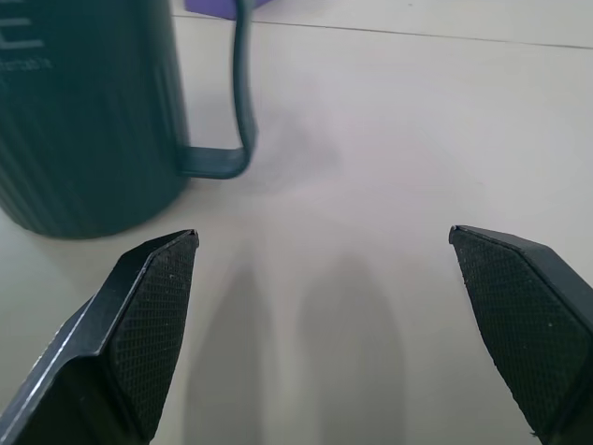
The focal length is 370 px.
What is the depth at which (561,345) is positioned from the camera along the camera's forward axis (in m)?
0.06

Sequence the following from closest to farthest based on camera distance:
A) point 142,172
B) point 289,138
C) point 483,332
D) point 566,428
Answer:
1. point 566,428
2. point 483,332
3. point 142,172
4. point 289,138

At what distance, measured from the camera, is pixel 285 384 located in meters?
0.10

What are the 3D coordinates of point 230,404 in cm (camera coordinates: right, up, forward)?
(-1.8, -5.0, 10.0)

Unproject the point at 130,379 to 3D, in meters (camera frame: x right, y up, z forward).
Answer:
(-0.027, -0.026, 0.060)

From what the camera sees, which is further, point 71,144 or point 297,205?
point 297,205

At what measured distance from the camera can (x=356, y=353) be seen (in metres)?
0.11

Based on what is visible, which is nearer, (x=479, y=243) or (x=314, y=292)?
(x=479, y=243)

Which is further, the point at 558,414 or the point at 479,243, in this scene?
the point at 479,243

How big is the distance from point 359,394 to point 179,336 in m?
0.05

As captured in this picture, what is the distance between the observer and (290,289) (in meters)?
0.12

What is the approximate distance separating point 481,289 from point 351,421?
1.94 inches

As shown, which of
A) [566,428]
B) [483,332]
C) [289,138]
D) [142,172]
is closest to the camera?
[566,428]

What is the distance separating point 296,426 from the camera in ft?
0.32

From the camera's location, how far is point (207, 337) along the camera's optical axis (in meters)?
0.11

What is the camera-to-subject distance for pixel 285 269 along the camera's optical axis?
0.423ft

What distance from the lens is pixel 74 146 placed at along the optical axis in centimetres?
10.4

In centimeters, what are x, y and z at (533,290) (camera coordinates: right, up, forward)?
(4.4, -1.3, 6.8)

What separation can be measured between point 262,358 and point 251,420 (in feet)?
0.06

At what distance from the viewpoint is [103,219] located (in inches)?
4.98

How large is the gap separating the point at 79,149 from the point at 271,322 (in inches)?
3.03

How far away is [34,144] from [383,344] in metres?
0.12
